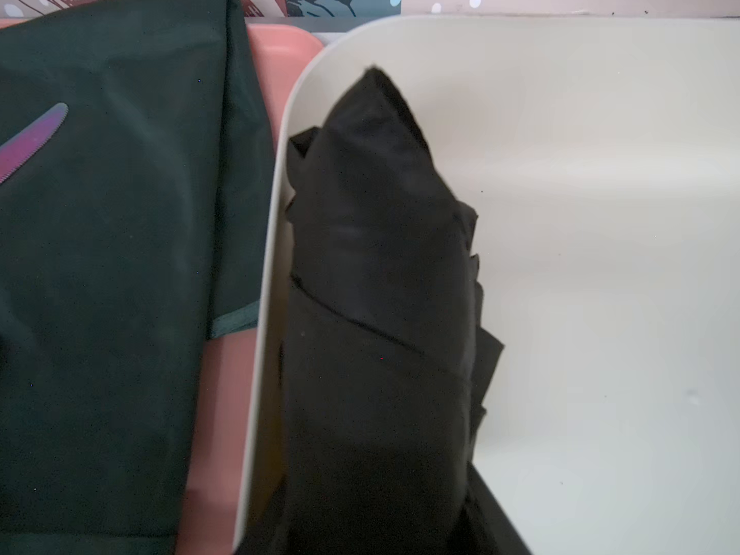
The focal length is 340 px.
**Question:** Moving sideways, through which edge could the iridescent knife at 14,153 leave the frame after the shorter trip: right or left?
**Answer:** left

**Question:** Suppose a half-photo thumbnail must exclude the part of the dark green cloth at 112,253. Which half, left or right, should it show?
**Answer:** right

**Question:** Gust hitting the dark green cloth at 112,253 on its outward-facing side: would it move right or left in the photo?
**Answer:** right

